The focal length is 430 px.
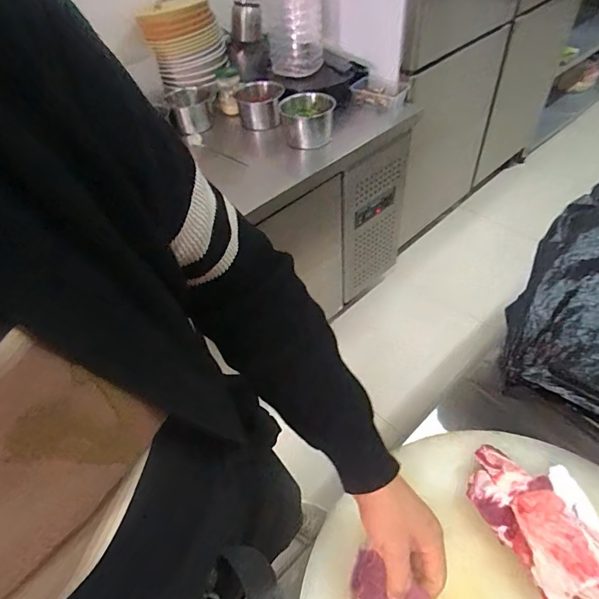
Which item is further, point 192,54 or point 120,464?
point 192,54

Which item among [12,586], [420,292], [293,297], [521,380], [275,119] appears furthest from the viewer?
[420,292]

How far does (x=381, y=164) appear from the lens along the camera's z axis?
130.9 centimetres

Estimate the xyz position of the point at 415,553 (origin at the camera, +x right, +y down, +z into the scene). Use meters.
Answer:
(0.115, 0.252, 0.428)

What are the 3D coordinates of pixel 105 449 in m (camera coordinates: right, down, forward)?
(-0.103, 0.080, 0.230)

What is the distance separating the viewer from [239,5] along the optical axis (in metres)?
1.463

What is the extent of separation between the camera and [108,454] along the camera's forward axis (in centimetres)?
23.2

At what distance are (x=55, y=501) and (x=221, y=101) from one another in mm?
1399

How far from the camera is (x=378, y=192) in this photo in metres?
1.396

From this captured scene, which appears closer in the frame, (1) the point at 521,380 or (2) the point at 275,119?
(1) the point at 521,380

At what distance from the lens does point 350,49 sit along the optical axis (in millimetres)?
1623

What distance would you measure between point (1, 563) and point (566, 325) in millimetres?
594

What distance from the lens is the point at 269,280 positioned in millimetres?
412

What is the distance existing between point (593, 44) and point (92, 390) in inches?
113.03

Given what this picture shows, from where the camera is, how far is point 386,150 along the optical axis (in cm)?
127.3

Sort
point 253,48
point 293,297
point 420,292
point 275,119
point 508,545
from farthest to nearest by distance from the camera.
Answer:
1. point 420,292
2. point 253,48
3. point 275,119
4. point 508,545
5. point 293,297

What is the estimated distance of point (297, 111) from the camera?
1.272 meters

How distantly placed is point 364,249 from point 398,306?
389 millimetres

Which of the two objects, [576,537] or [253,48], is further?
[253,48]

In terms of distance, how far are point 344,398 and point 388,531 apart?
12.6 cm

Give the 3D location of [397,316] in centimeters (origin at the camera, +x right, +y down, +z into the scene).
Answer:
(40.9, 7.0, 179.9)

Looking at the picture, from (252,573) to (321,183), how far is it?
1110 mm

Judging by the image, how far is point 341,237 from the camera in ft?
4.557
